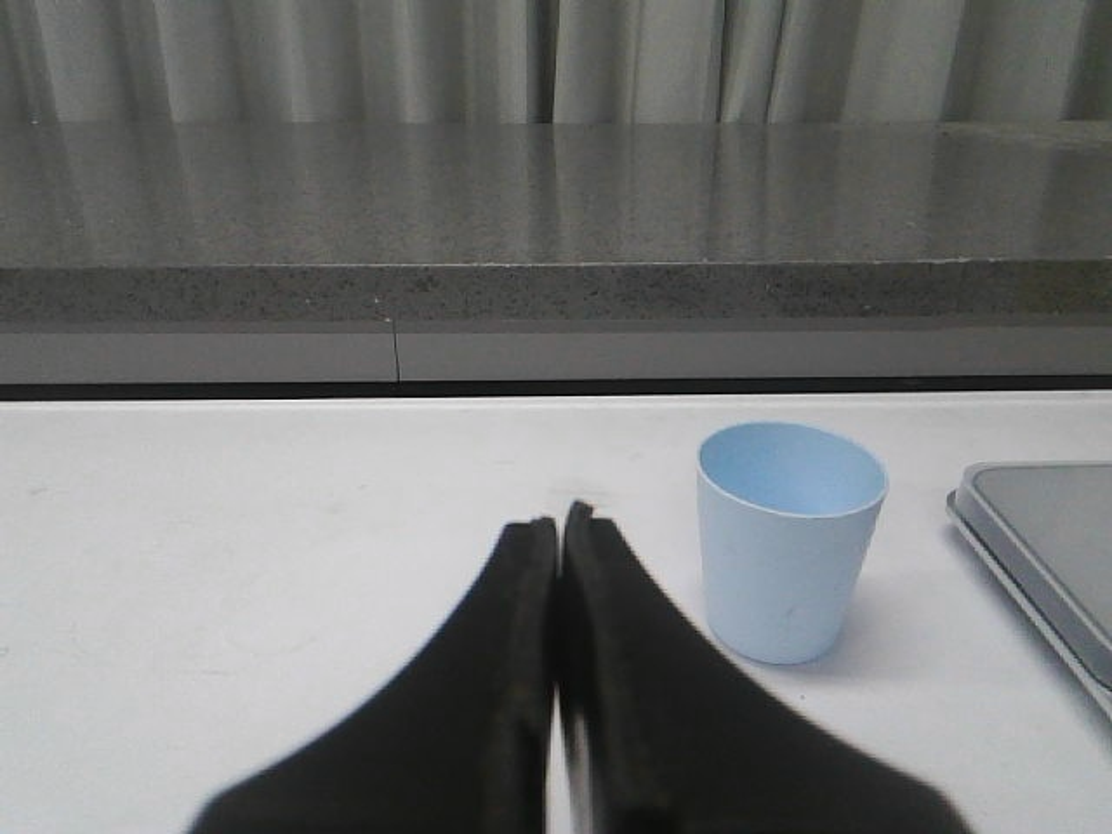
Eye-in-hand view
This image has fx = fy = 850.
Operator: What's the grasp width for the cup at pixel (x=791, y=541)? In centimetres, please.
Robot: My estimate is 6.7 cm.
